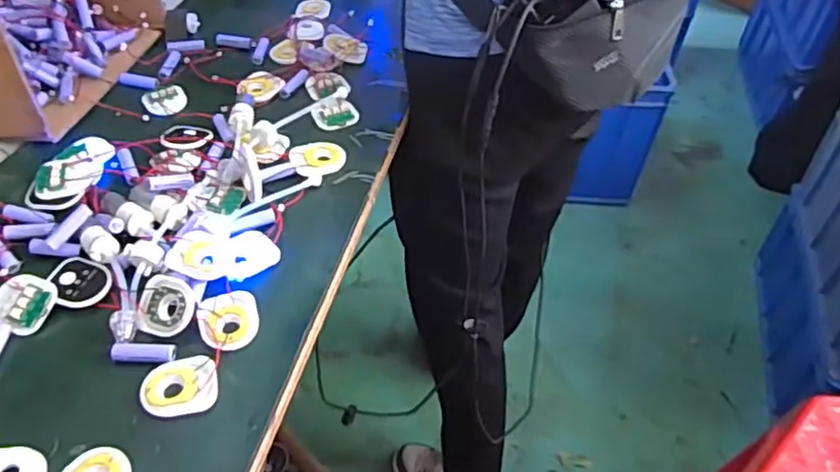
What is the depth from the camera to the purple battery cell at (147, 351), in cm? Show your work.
Edge pixels: (109, 352), (175, 354)
Physical span across the view: about 5.4 cm
Apparent span = sqrt((175 - 109)^2 + (354 - 352)^2) = 66 px
Focal length: about 650 px
Depth = focal length * physical span / apparent span = 650 * 5.4 / 66 = 53.2 cm
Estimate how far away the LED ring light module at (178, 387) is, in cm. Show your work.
Edge pixels: (140, 387), (218, 387)
Physical span across the view: about 6.1 cm
Apparent span = 218 - 140 = 78 px
Depth = focal length * physical span / apparent span = 650 * 6.1 / 78 = 50.8 cm
